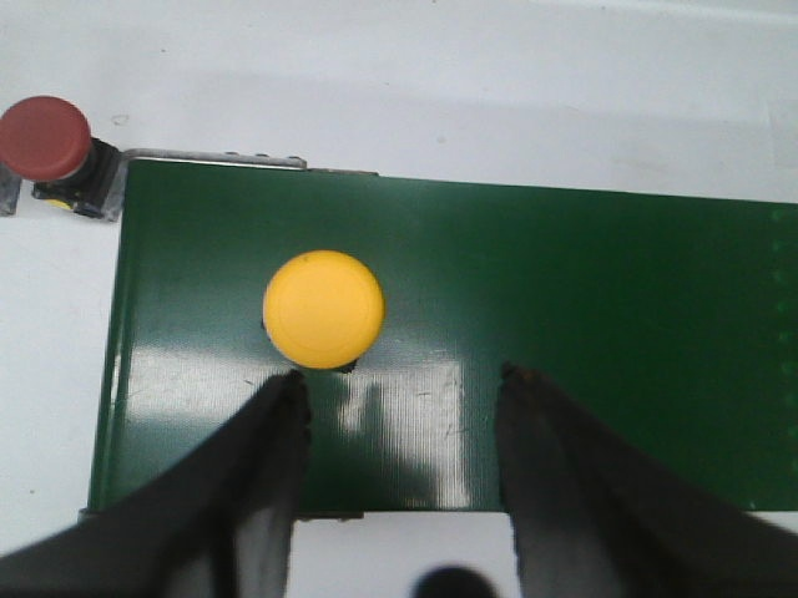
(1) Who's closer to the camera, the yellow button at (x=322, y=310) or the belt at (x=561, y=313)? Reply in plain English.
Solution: Should be the yellow button.
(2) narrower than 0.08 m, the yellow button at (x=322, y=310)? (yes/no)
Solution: Yes
